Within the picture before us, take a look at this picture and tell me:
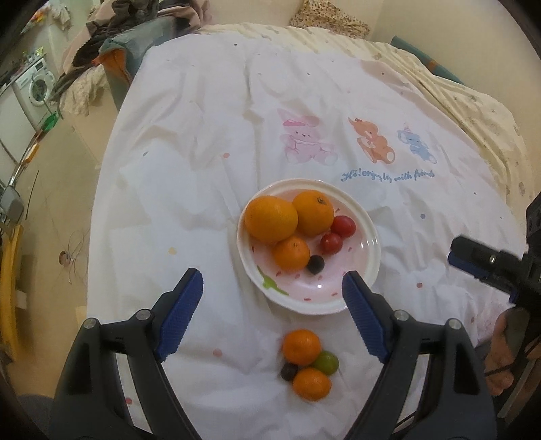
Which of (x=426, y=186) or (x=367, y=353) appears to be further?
(x=426, y=186)

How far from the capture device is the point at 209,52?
0.462 meters

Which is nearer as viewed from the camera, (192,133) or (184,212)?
(184,212)

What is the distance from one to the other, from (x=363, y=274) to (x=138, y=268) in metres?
0.284

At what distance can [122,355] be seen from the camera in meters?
0.158

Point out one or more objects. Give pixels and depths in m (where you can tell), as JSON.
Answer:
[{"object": "washing machine", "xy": [34, 88]}, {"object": "white sheet", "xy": [237, 118], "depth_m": 0.363}, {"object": "floor", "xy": [51, 203]}, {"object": "floral cover", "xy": [473, 102]}, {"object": "green fruit", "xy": [325, 362], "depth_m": 0.188}, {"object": "dark grape", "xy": [315, 264], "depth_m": 0.252}]

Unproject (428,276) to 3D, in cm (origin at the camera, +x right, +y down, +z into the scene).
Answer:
(26.5, 9.9, 26.9)

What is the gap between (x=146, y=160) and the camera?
0.909 feet

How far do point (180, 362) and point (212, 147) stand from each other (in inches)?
12.27

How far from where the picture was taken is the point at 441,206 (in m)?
0.325

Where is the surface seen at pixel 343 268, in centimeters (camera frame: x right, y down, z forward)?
(9.9, 7.0, 27.2)

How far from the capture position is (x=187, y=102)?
0.358m

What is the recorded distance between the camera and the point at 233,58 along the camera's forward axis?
0.472 meters

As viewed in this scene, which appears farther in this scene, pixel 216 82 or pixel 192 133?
pixel 216 82

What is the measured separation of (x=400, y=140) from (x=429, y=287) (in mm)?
352

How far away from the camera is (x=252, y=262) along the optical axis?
23.9 centimetres

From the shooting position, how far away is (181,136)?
31.5 cm

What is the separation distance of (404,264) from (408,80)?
88.2 centimetres
